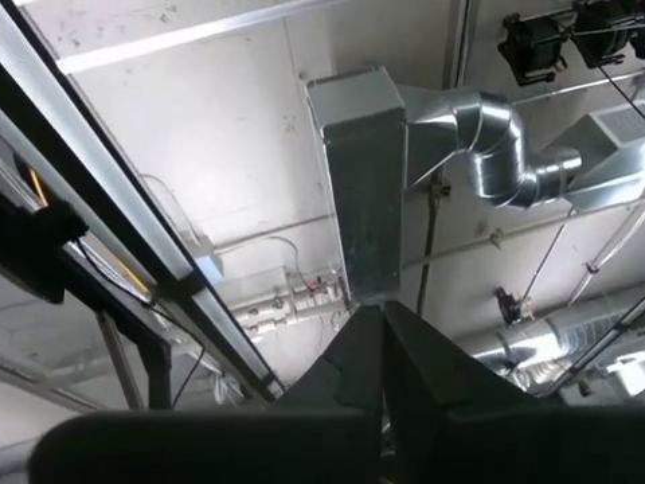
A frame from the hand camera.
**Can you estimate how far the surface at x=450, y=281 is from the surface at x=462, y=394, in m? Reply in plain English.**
Measured point to point, the surface at x=462, y=394 and the surface at x=450, y=281 are 3.99 m apart.

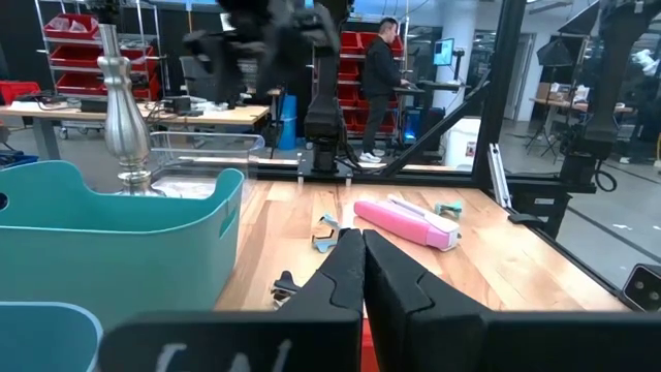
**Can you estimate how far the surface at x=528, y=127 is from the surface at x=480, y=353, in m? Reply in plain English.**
Measured point to point, the surface at x=480, y=353 and the surface at x=528, y=127 are 5.45 m apart.

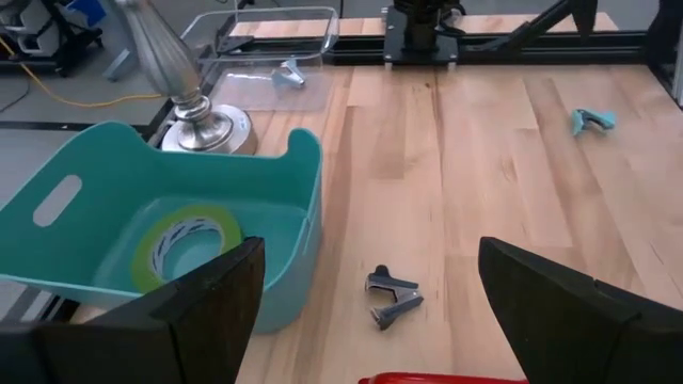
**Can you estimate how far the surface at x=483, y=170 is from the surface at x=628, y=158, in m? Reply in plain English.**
Measured point to point, the surface at x=628, y=158 and the surface at x=483, y=170 are 0.18 m apart.

